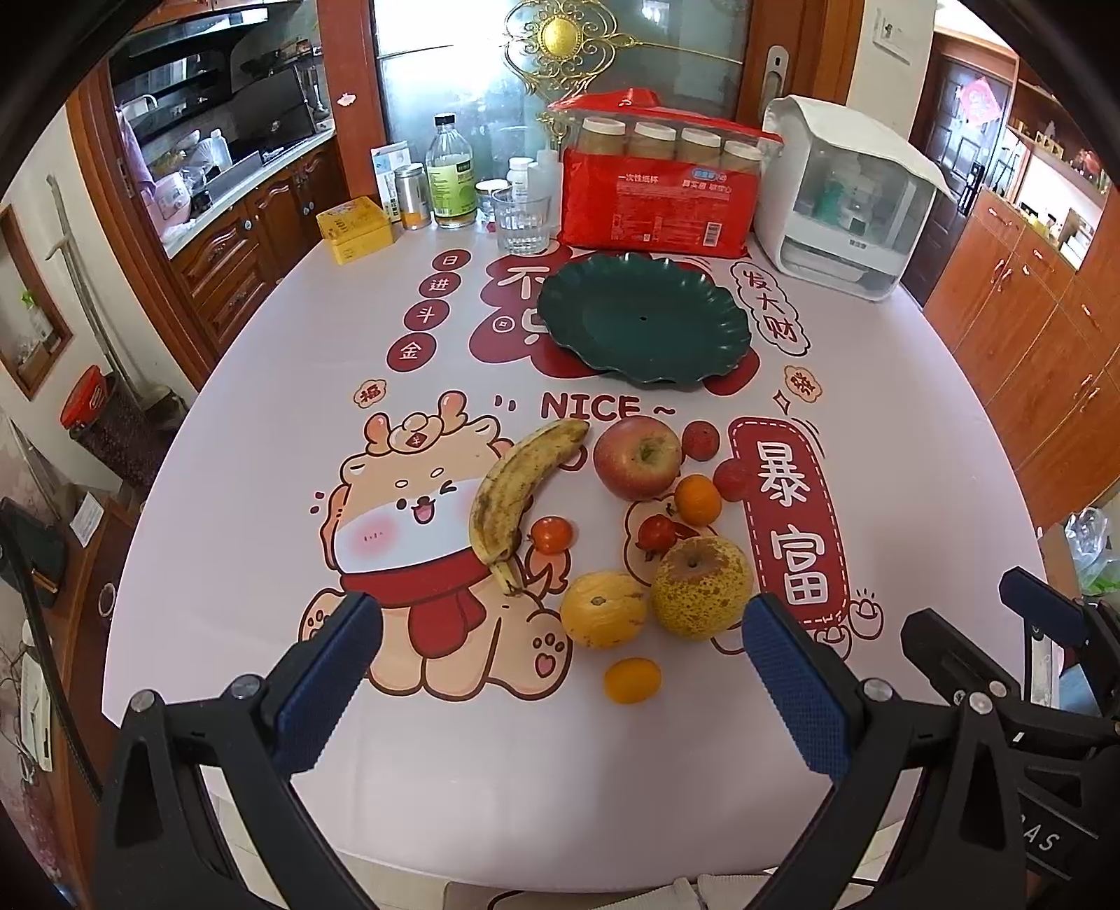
If I flick the yellow tin located at [355, 228] sideways toward whichever left-or-right border of the image is closest, does it go right or left? Format: JSON
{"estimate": "left"}

If the white lidded dispenser box located at [850, 203] were slid straight up to the top edge of the photo, would it still be in the left half? Format: JSON
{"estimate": "no"}

